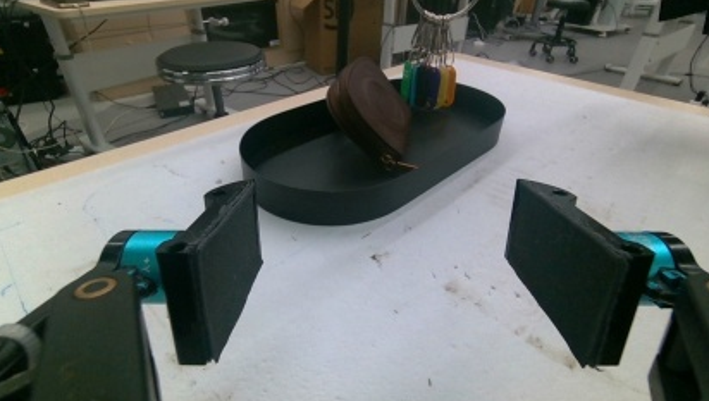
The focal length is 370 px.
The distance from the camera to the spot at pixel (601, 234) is 7.6 centimeters.
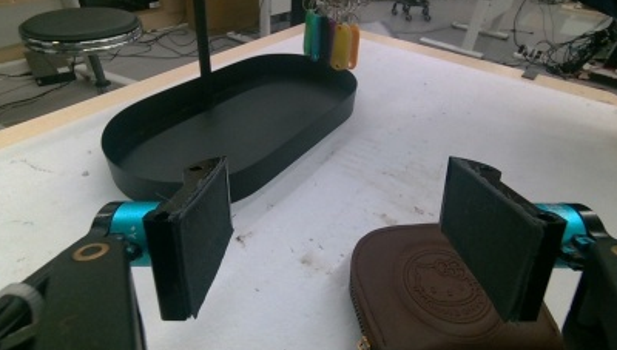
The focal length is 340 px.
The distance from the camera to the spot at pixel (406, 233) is 21.8 centimeters.
